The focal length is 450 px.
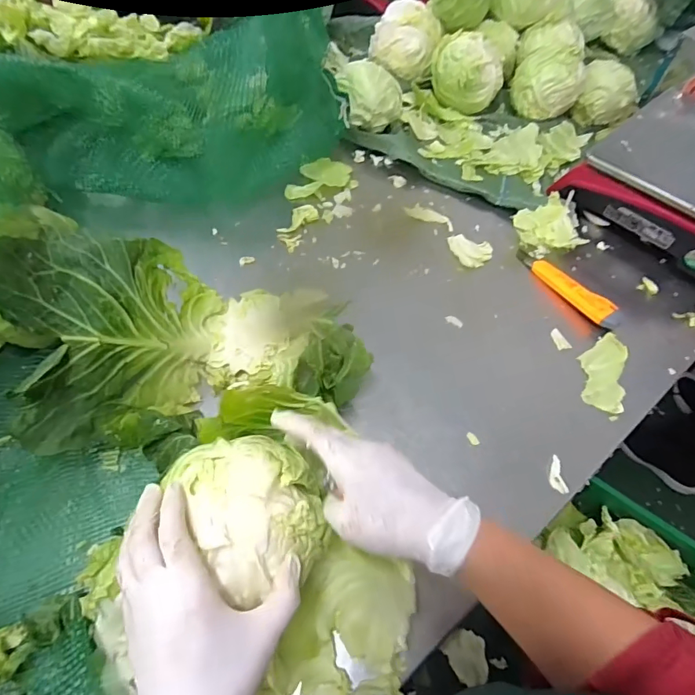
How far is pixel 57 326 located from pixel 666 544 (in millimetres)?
993

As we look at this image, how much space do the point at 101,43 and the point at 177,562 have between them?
0.90 m

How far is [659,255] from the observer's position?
0.69m

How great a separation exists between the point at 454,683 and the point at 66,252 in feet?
1.92

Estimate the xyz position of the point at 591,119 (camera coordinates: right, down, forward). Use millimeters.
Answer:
(472, -443, 869)

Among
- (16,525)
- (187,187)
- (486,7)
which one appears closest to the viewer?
(16,525)

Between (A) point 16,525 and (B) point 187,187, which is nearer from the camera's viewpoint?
(A) point 16,525

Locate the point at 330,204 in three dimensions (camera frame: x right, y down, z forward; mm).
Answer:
(-28, -231, 725)

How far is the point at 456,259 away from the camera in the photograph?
2.168ft

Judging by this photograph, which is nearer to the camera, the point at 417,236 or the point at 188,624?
the point at 188,624

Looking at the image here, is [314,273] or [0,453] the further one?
[314,273]

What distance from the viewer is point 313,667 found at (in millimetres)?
379

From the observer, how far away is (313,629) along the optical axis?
0.39m

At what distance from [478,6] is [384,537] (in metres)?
0.96

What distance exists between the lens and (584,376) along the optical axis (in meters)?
0.57

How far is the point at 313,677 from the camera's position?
14.82 inches

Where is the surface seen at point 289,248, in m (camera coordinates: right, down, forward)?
(-0.086, -0.147, 0.667)

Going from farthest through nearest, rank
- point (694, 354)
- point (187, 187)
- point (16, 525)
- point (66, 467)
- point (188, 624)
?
point (187, 187) > point (694, 354) > point (66, 467) > point (16, 525) > point (188, 624)

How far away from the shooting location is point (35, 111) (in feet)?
2.31

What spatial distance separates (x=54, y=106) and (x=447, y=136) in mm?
667

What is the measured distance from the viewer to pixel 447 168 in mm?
782

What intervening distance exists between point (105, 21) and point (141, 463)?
0.81 m

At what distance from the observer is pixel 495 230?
714mm
